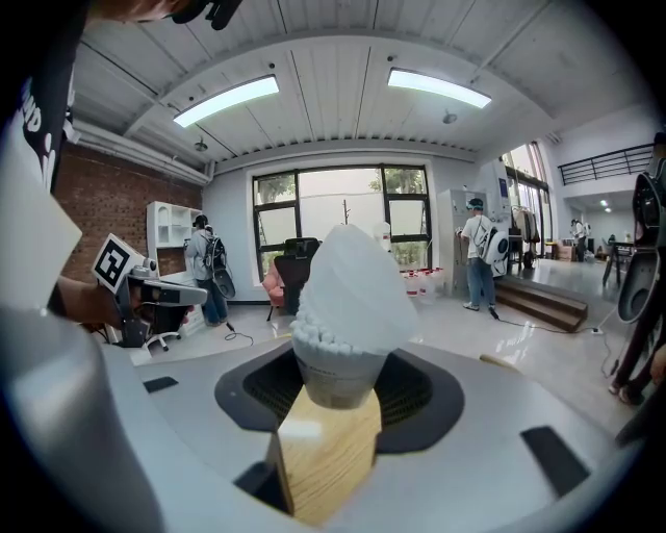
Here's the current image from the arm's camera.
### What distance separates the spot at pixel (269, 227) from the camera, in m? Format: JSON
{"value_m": 2.99}

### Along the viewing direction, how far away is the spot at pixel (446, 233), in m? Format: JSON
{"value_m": 2.38}

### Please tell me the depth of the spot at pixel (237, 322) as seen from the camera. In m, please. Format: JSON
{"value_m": 2.14}

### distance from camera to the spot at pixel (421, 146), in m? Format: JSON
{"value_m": 2.37}

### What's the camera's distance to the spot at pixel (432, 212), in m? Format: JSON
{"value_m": 2.78}

